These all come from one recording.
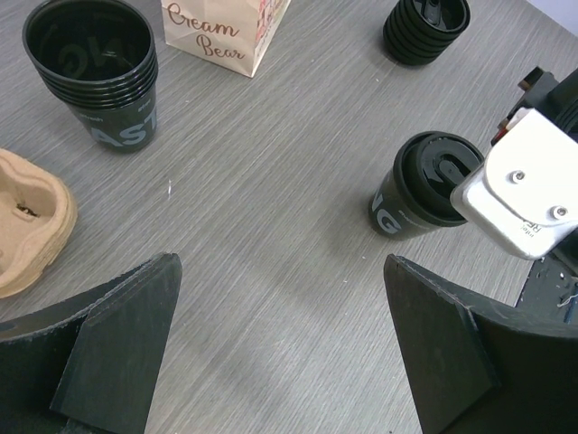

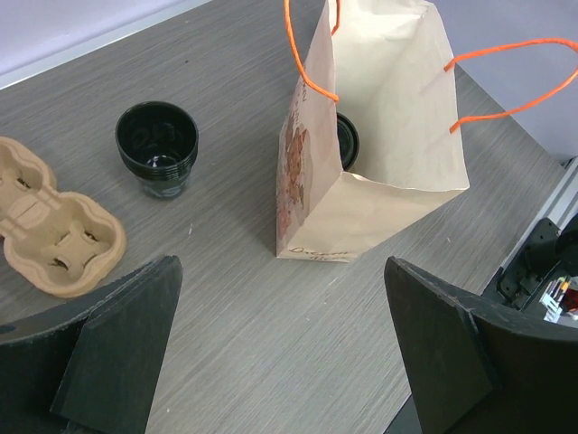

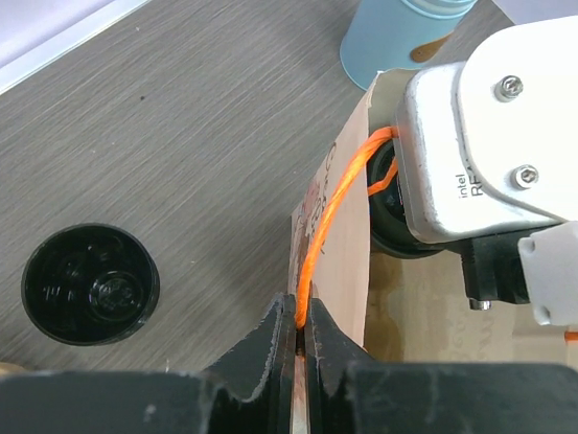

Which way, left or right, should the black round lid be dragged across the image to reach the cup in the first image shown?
left
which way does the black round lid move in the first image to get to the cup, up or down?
up
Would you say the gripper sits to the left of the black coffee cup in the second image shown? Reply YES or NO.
YES
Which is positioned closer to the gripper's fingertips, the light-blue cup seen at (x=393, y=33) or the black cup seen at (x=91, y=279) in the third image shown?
black cup
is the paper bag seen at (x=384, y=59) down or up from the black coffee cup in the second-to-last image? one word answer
up
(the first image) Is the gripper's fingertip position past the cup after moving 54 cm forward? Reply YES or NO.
YES
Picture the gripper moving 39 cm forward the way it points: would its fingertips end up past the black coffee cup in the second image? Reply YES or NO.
YES
